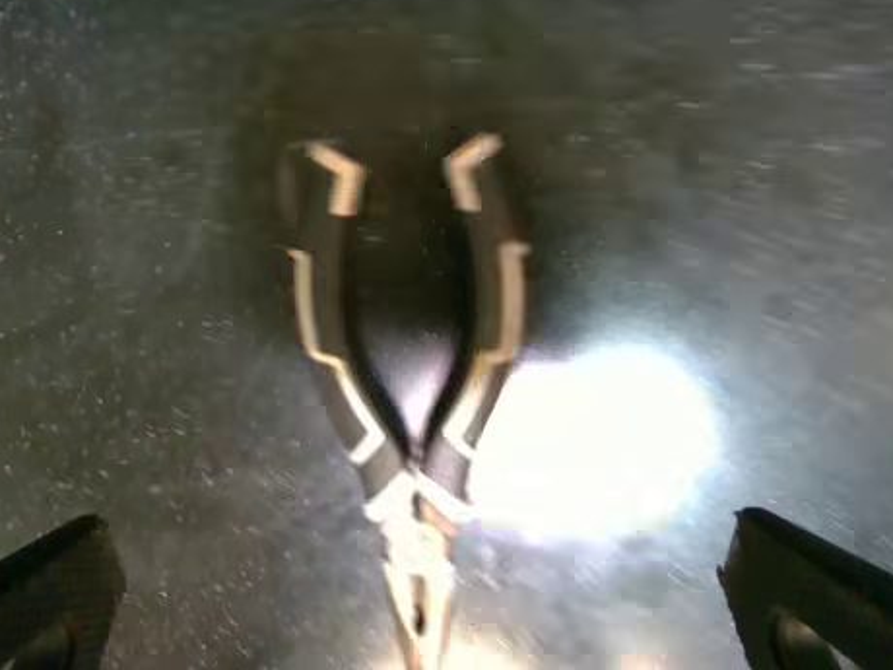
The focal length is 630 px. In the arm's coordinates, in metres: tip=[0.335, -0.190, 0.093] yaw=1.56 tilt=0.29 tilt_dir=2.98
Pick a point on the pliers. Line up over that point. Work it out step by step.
Pliers: at (416, 505)
Where the gripper would land: (413, 398)
Offset right in the image ~ 0.001 m
Offset up in the image ~ -0.025 m
Image right, in the arm's axes = (cos(yaw), sin(yaw)) = (cos(1.56), sin(1.56)) = (0.011, 1.000)
Image up, in the arm's axes = (-sin(yaw), cos(yaw)) = (-1.000, 0.011)
Move = offset right * image right + offset up * image up = 0.001 * (0.011, 1.000) + (-0.025) * (-1.000, 0.011) = (0.025, 0.001) m
New position = tip + move = (0.335, -0.190) + (0.025, 0.001) = (0.360, -0.189) m
Length of the move = sqrt(0.025**2 + 0.001**2) = 0.025 m
Lined up to begin with (within 0.02 m)? 0.025 >= 0.02, so no
